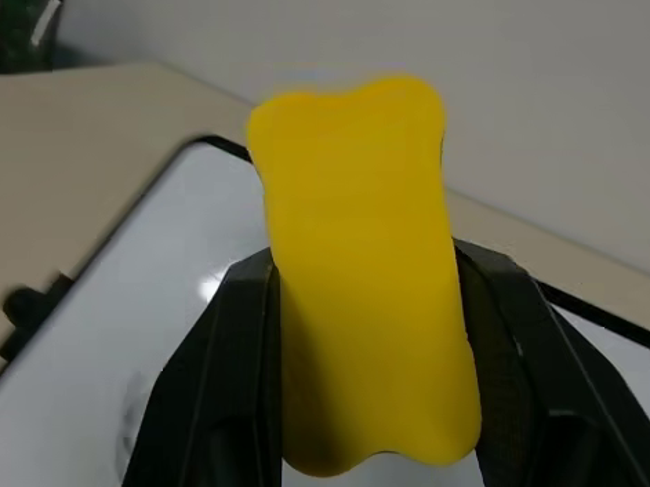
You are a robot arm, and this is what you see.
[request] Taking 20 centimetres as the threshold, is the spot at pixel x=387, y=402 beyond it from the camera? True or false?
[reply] False.
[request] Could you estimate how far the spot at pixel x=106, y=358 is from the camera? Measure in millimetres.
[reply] Seen from the camera, the spot at pixel x=106, y=358 lies at a depth of 173 millimetres.
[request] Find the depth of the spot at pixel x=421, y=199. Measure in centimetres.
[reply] Along the camera's viewing axis, the spot at pixel x=421, y=199 is 9.0 centimetres out.
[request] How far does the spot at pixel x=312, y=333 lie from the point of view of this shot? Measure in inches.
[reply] The z-distance from the camera to the spot at pixel x=312, y=333 is 3.3 inches.
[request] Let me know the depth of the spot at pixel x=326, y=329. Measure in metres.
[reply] Measured from the camera, the spot at pixel x=326, y=329 is 0.085 metres away.
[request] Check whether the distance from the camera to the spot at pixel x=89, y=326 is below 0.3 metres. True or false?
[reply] True.
